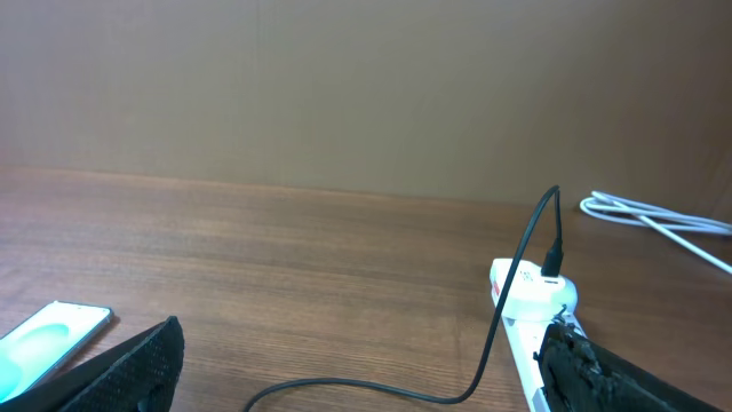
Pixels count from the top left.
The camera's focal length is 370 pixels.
[request] how much left or right till im lined up with the phone
[A] right: 270 mm [B] left: 270 mm
[reply] B
[request] How far back from the lens is the phone?
[A] 527 mm [B] 309 mm
[reply] B
[request] Am I supposed to move up or down in my camera frame to point at the phone?
[A] down [B] up
[reply] A
